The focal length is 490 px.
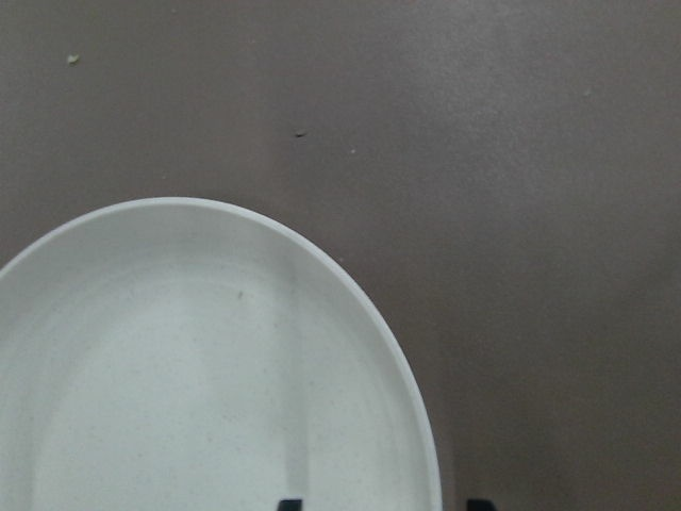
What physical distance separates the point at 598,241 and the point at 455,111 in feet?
0.226

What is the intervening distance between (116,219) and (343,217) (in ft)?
0.279

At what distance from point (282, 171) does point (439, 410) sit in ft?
0.356

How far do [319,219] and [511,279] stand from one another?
0.242 ft

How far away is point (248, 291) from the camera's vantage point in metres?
0.186

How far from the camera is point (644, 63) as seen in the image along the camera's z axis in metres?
0.172

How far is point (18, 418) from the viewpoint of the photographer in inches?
7.79

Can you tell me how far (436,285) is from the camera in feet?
0.575

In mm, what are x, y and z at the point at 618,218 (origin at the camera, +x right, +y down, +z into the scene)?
(93, -12, 165)

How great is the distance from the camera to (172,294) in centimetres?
19.5

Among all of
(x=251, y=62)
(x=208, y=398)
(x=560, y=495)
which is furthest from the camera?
(x=251, y=62)

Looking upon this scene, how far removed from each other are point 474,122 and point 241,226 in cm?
9.4

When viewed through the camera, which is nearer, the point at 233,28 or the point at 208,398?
the point at 208,398

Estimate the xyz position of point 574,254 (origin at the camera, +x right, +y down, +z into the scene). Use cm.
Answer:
(7.8, 0.0, 16.6)

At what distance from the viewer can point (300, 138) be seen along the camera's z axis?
20.0 cm

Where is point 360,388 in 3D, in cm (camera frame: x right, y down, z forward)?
(0.6, 4.6, 17.0)

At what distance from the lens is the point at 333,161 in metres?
0.194

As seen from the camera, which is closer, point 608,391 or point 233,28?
point 608,391

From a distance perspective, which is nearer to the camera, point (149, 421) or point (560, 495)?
point (560, 495)

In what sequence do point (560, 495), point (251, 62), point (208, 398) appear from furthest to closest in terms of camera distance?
point (251, 62)
point (208, 398)
point (560, 495)

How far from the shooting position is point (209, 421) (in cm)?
18.3

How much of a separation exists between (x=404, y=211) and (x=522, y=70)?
0.068m

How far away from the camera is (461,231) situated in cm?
17.7
